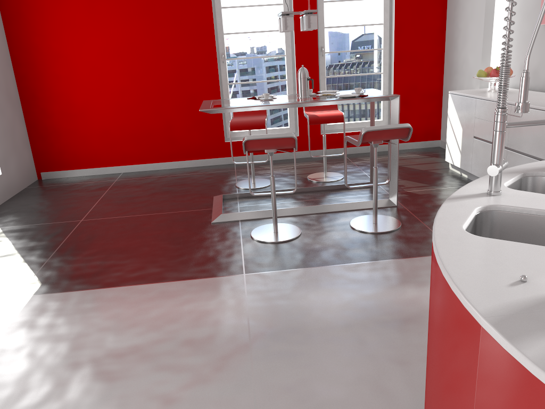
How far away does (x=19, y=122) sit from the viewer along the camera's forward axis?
5856mm

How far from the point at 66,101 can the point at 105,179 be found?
1088mm

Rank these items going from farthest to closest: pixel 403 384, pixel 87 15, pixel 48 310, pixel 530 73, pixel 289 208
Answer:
1. pixel 87 15
2. pixel 530 73
3. pixel 289 208
4. pixel 48 310
5. pixel 403 384

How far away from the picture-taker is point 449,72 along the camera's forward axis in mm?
6156

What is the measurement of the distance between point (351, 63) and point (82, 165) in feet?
12.5

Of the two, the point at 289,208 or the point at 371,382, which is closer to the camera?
the point at 371,382

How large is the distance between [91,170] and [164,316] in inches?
160

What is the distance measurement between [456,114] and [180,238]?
3.23 m

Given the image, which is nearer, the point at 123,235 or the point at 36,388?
the point at 36,388

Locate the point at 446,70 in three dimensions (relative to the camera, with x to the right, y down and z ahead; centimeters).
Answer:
(230, -177, 624)

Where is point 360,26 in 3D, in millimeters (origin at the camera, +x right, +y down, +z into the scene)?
(1141, -2314, 6153)

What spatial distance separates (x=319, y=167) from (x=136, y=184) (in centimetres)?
225

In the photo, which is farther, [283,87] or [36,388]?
[283,87]

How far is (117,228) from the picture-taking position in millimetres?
4223

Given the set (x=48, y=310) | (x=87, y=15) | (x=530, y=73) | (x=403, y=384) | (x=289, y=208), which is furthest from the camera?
(x=87, y=15)

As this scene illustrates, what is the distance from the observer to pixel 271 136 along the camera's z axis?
3.39 m

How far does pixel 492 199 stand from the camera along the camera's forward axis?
168 cm

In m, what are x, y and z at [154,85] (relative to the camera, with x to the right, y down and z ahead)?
(-1.50, -1.52, 6.01)

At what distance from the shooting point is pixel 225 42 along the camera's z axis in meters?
6.05

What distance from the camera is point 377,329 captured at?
8.15ft

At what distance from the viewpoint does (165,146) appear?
20.6 feet

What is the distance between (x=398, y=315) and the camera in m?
2.60

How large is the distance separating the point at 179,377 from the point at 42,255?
6.88ft
